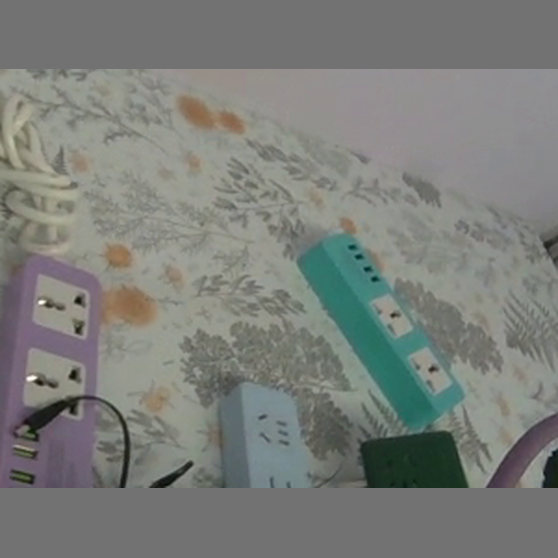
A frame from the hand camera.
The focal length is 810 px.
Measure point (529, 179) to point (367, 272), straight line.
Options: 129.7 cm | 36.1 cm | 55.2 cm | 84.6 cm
36.1 cm
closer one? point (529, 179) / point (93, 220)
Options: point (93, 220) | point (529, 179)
point (93, 220)
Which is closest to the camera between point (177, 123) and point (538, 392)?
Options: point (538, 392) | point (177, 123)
point (177, 123)
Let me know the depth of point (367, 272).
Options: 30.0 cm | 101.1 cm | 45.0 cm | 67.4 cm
67.4 cm
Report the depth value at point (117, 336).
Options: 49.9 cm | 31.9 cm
49.9 cm
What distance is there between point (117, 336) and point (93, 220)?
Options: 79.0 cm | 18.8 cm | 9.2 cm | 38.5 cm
9.2 cm
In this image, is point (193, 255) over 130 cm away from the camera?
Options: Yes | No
No
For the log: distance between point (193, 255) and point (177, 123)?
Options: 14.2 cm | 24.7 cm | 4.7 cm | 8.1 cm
14.2 cm
